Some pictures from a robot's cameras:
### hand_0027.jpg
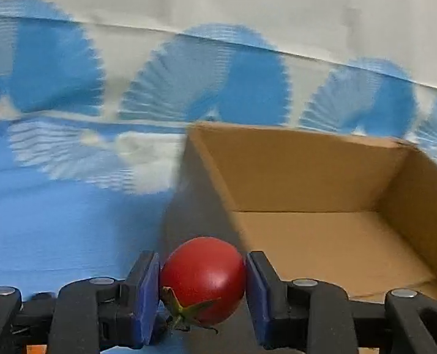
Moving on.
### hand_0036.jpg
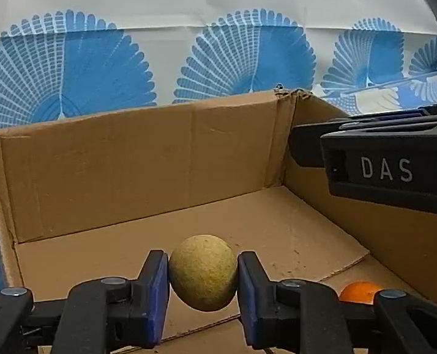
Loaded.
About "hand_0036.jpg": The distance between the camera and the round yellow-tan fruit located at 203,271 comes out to 138 millimeters.
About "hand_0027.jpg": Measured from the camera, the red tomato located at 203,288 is 138 millimeters away.
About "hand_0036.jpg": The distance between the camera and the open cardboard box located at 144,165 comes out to 374 millimeters.
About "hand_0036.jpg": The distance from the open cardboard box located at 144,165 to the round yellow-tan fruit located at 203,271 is 246 millimeters.
